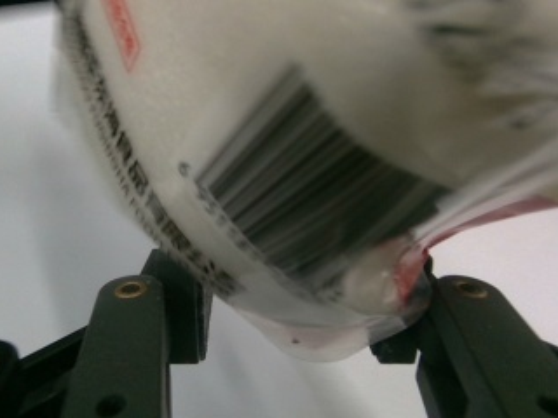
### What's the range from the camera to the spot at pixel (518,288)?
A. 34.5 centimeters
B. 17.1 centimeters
B

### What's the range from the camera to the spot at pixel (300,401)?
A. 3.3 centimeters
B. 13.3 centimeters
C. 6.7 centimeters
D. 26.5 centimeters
B

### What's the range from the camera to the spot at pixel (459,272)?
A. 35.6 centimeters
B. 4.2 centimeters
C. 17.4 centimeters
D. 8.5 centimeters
C

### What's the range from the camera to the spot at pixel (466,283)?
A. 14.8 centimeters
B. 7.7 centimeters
B

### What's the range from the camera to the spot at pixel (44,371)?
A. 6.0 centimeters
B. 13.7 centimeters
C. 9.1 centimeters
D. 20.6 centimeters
A

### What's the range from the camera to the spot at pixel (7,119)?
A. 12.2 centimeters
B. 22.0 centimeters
B

